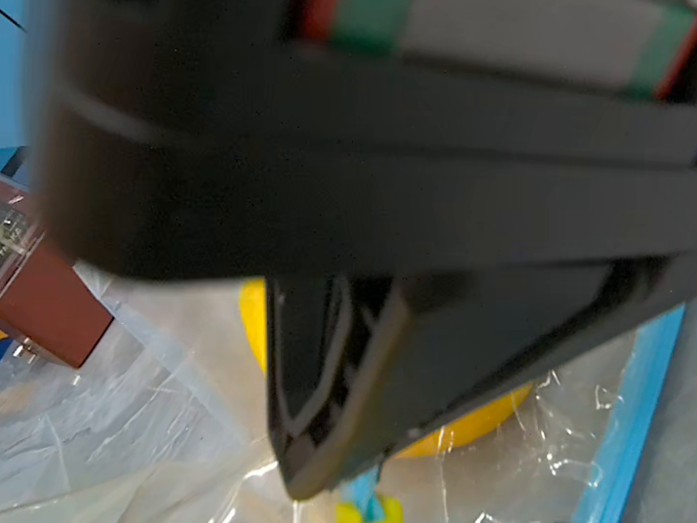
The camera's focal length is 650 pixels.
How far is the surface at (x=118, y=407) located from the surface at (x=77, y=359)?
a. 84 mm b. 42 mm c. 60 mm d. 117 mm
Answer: a
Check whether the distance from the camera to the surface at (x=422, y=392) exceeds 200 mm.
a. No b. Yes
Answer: a
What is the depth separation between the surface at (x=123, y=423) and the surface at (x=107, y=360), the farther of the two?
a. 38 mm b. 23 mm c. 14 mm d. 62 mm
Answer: d
